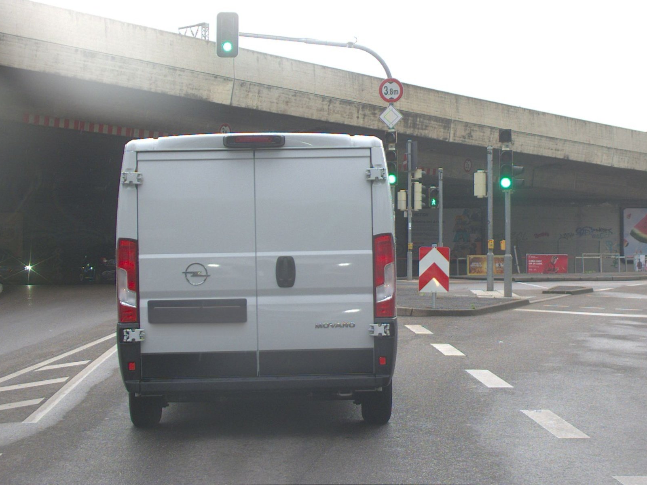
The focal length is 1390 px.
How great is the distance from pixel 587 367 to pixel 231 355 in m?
6.47

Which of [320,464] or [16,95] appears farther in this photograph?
[16,95]

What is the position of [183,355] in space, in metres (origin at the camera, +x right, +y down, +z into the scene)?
(-0.98, 0.78, 9.67)

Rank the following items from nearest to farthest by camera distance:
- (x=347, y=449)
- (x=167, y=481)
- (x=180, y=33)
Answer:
(x=167, y=481)
(x=347, y=449)
(x=180, y=33)

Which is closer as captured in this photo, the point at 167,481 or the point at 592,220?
the point at 167,481

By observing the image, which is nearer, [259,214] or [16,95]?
[259,214]

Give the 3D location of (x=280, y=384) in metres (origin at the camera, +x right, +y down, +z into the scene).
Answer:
(-0.30, 0.98, 9.64)

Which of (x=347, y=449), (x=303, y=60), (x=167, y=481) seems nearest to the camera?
(x=167, y=481)

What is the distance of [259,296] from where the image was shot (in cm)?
970

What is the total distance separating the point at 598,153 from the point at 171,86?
24512mm

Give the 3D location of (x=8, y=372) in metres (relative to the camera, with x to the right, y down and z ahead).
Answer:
(-3.36, 1.38, 14.83)

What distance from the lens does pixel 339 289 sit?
9.67 metres

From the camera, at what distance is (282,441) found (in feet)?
32.4

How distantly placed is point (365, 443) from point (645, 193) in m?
58.6

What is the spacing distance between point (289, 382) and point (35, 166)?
49099 mm

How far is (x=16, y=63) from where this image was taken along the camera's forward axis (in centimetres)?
3430

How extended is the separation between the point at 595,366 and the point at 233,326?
6.39 m

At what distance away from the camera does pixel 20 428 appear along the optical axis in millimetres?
10723

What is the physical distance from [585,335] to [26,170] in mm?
41004

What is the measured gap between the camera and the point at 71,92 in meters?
38.7

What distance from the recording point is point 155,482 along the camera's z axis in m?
8.51

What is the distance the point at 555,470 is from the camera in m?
8.71

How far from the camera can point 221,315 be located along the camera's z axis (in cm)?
974
